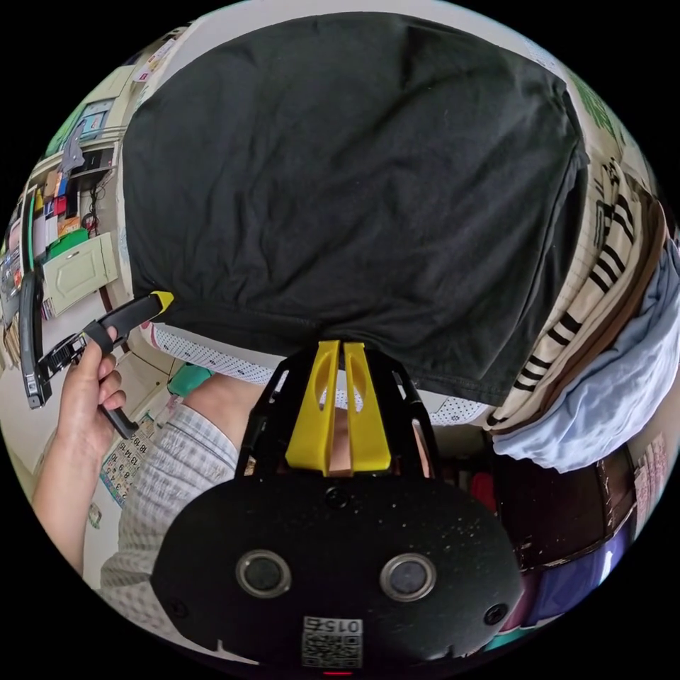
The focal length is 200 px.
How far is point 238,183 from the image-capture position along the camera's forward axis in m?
0.131

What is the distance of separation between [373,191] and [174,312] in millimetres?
301

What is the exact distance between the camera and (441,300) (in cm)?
15.5

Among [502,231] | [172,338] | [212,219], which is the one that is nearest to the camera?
[502,231]

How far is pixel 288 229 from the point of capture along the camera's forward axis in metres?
0.151

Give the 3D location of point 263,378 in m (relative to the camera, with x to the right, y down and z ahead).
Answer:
(-0.120, 0.049, 0.300)

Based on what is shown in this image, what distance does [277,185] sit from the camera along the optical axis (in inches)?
5.07

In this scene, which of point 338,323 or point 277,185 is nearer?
point 277,185

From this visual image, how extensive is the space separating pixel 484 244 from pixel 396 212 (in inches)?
2.93

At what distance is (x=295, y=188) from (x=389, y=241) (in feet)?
0.287

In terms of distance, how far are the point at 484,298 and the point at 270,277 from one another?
19.9 cm

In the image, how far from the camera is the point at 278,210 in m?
0.142

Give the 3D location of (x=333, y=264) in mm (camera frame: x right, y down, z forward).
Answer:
(-6, -70, 161)

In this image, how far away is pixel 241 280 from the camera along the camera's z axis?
0.191 meters

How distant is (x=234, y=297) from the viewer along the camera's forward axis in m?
0.205

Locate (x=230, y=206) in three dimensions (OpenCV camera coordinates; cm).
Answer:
(-10.5, -13.4, 14.6)

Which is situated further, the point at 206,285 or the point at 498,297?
the point at 206,285

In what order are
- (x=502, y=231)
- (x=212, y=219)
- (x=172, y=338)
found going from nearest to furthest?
(x=502, y=231) < (x=212, y=219) < (x=172, y=338)

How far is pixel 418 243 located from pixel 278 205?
0.120 m

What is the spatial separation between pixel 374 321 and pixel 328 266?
0.216 ft

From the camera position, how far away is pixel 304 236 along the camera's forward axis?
15.2 centimetres

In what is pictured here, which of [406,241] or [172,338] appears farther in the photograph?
[172,338]

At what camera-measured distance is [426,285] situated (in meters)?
0.152
